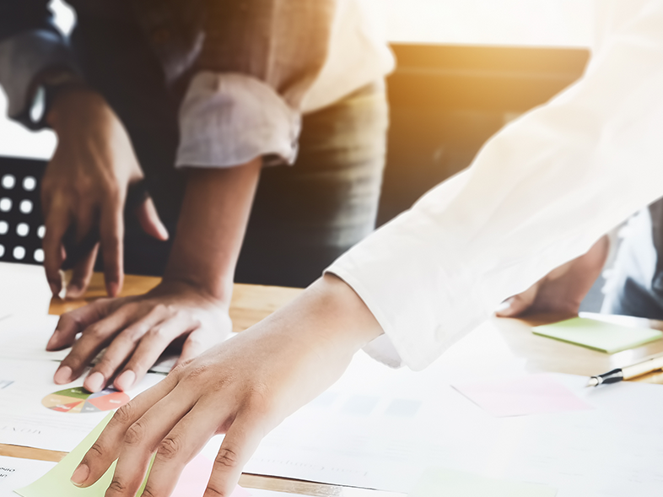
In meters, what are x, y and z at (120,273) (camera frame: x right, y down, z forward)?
(-0.27, 0.03, 0.98)

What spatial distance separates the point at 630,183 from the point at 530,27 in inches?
29.5

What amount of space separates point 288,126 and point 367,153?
0.23m

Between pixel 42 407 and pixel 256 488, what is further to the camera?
pixel 42 407

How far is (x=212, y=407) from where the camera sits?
41cm

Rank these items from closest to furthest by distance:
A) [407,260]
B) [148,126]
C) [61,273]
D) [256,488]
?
[256,488] → [407,260] → [61,273] → [148,126]

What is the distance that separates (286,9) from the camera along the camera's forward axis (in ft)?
3.62

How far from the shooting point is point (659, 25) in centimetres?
60

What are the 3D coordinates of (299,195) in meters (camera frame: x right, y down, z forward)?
(-0.05, -0.09, 1.26)

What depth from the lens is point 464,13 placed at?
1285 mm

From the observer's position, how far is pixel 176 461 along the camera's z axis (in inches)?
15.1

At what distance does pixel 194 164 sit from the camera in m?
1.14

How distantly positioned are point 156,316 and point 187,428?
33cm

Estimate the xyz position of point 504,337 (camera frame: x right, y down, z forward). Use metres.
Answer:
(0.17, 0.09, 0.77)

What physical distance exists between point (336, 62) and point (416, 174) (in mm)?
242

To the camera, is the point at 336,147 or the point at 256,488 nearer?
the point at 256,488

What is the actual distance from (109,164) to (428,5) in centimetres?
59

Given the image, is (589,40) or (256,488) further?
(589,40)

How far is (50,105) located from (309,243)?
0.52 meters

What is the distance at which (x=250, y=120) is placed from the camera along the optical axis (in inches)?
41.7

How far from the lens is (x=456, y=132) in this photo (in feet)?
4.42

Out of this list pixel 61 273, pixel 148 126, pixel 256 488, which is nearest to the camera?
pixel 256 488

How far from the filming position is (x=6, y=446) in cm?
47
